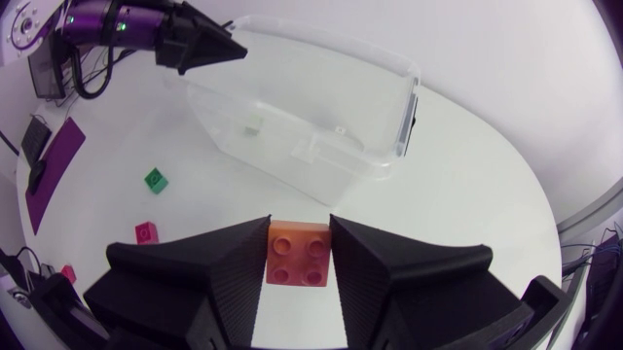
The point at (149, 109) and the point at (256, 55): which of them is farther from the lens?
Answer:
point at (149, 109)
In this photo, does the point at (316, 81) lie less than 70 centimeters from the point the shot was taken from?
Answer:
Yes.
Work out whether the point at (364, 230) or the point at (409, 110) is the more distant one.
Answer:
point at (409, 110)
What is the direct line distance between the point at (215, 57) and the point at (364, 230)? Answer in centimetres. Leave out the unit.
Answer:
20.1
